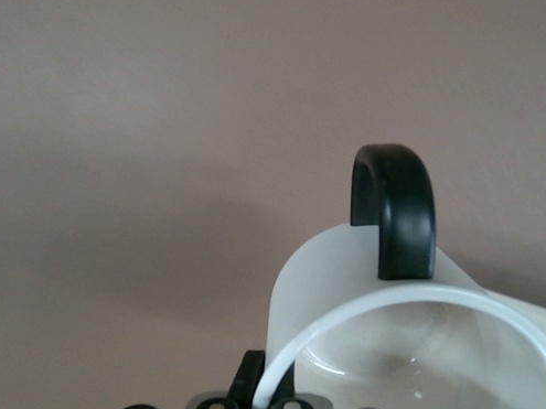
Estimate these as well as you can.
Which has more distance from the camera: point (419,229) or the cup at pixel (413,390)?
the cup at pixel (413,390)
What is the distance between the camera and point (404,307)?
about 19.7 cm
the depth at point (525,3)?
about 34.9 cm
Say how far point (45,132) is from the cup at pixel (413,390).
about 36.0 cm
